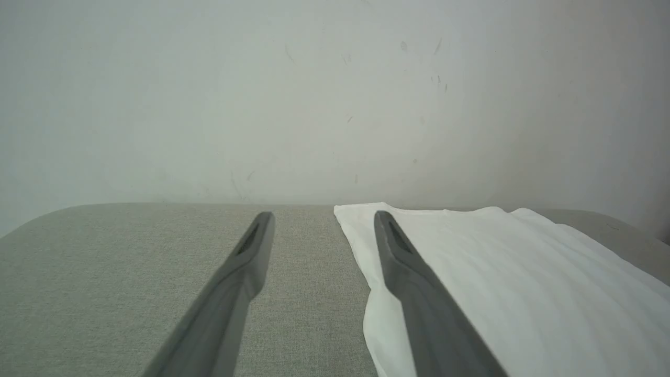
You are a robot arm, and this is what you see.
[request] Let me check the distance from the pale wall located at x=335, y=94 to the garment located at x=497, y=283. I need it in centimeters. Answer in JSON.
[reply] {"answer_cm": 38.8}
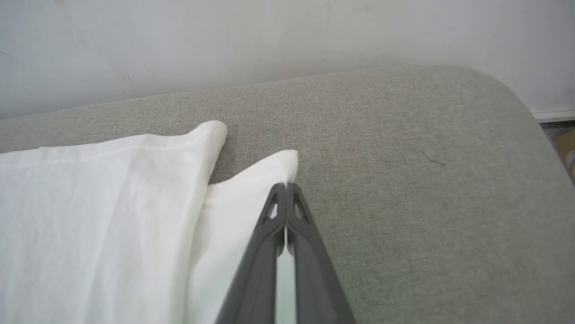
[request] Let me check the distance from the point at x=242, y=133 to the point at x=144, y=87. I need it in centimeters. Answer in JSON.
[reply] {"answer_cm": 23.5}
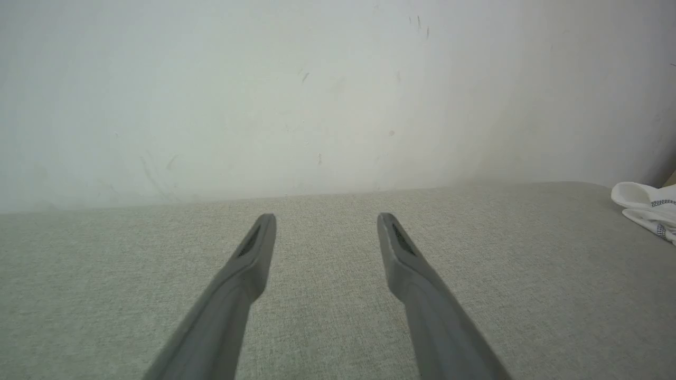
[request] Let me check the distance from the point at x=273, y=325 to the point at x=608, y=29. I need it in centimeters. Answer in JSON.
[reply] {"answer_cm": 72.4}
